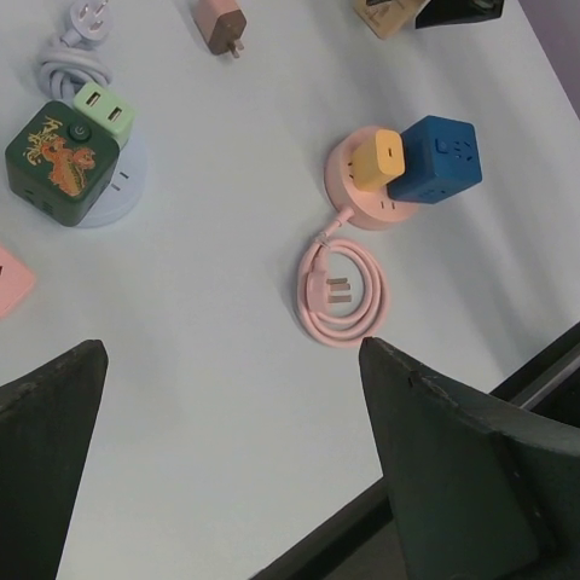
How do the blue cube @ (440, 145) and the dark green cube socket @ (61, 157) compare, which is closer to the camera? The dark green cube socket.
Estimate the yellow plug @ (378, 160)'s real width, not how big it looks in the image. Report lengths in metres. Approximately 0.047 m.
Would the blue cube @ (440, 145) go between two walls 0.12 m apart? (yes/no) Yes.
